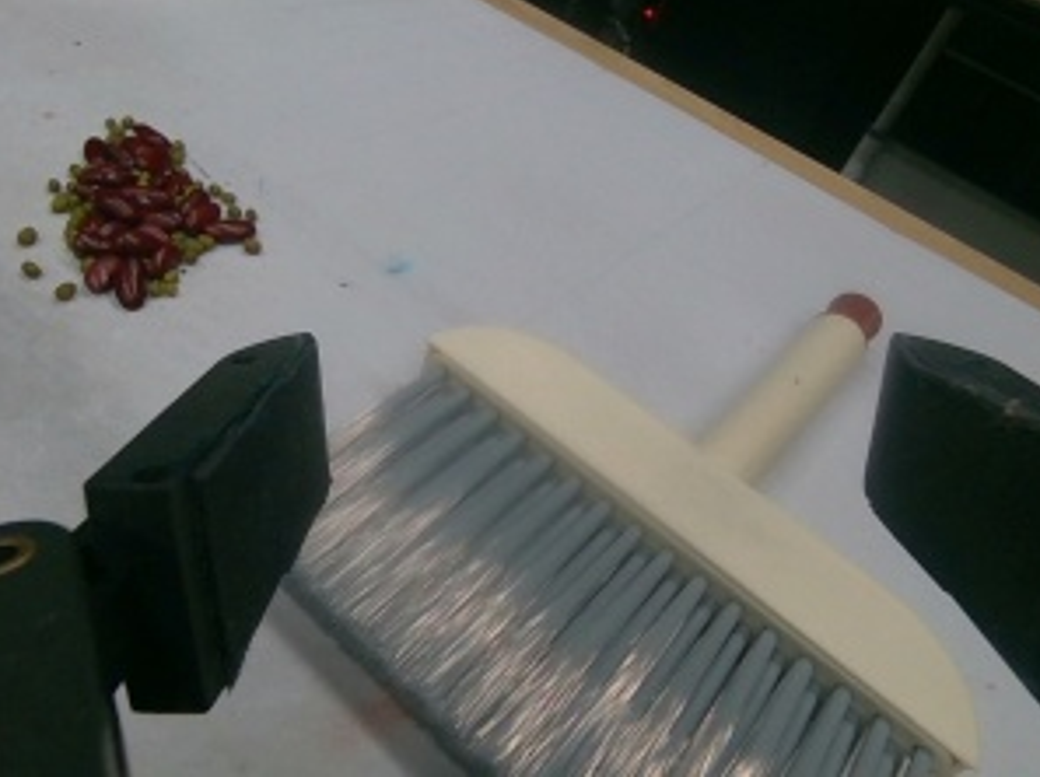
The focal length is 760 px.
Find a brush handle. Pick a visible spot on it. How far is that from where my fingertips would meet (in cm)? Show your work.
Where the fingertips would meet: at (597, 415), depth ≈ 11.2 cm
Brush handle: at (758, 428), depth ≈ 25.0 cm
Forward = object depth - fingertip depth = 25.0 - 11.2 = 13.8 cm
Right of the fingertips ≈ 6.4 cm
Down from the fingertips ≈ 1.5 cm
Total distance = √(forward² + right² + down²) = √(13.8² + 6.4² + 1.5²) = 15.3 cm
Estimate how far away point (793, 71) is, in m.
1.67
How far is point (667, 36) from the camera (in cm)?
189.3
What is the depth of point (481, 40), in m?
0.45
